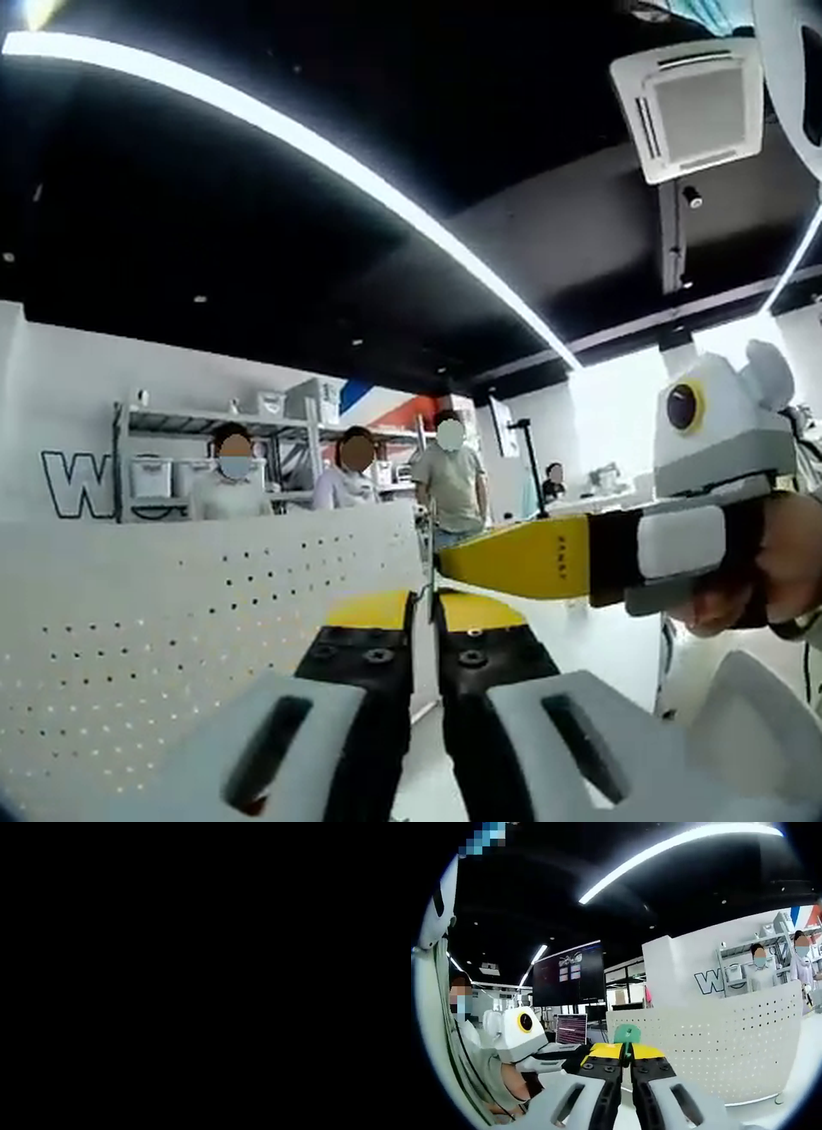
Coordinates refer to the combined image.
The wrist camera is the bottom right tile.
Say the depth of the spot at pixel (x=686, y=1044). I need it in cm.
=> 32.9 cm
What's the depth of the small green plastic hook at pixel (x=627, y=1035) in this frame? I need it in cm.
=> 11.9 cm
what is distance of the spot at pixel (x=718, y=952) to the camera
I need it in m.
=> 1.745 m
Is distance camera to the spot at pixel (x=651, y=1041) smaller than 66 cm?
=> Yes
